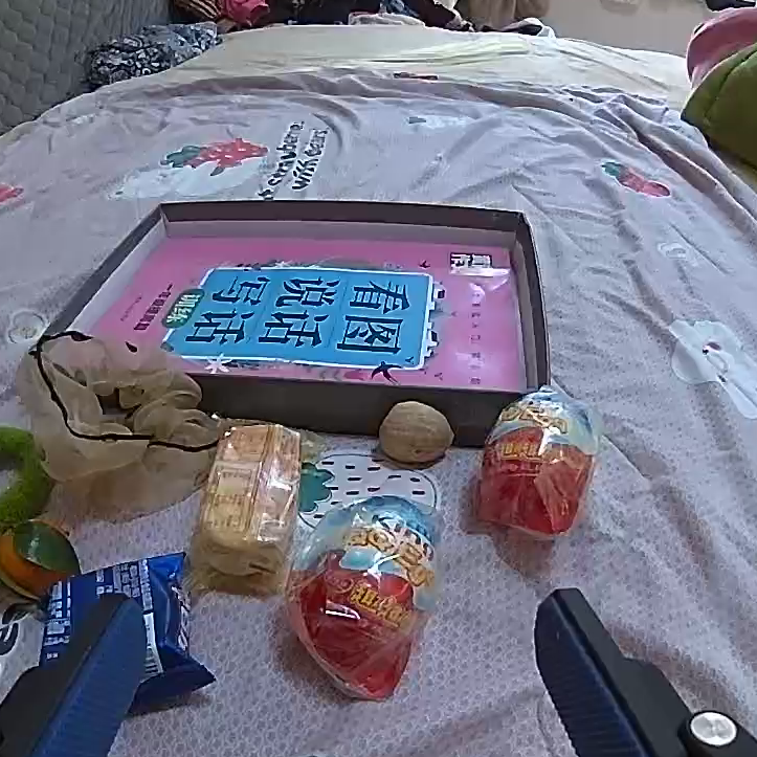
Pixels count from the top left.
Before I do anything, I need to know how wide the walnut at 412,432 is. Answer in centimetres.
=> Approximately 3.4 centimetres
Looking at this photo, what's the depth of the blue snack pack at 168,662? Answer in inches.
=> Approximately 8.1 inches
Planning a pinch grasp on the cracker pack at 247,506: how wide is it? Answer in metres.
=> Approximately 0.039 metres
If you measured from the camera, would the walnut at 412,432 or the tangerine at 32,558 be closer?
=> The tangerine
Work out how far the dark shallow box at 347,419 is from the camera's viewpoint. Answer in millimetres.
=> Approximately 329 millimetres
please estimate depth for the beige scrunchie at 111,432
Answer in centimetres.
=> Approximately 28.6 centimetres
